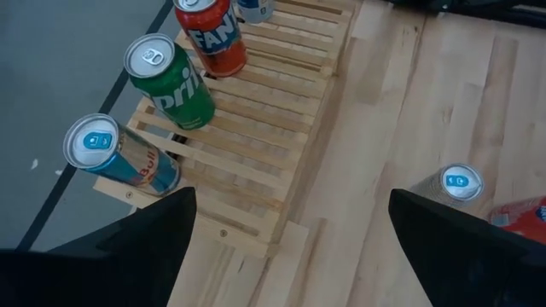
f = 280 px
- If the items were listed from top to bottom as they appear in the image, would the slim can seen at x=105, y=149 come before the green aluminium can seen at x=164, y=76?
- no
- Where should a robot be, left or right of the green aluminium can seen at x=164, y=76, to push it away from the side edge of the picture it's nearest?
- left
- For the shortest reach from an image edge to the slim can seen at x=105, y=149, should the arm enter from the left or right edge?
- left
